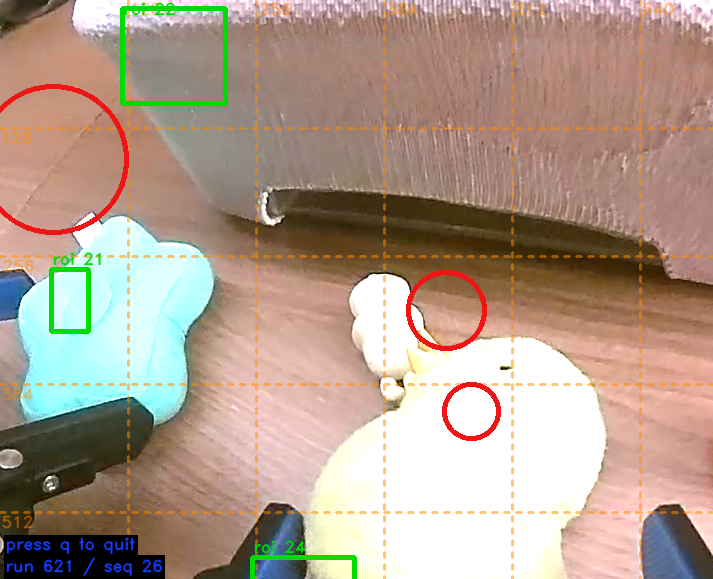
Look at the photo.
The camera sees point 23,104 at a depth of 36.3 cm.
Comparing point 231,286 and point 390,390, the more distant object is point 231,286.
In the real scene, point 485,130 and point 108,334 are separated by 12.0 cm, point to point.
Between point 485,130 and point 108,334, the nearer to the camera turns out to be point 485,130.
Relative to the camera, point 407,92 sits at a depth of 12.4 cm.
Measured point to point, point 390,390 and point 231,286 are 7.6 cm apart.
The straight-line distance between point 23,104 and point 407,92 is 36.3 cm.
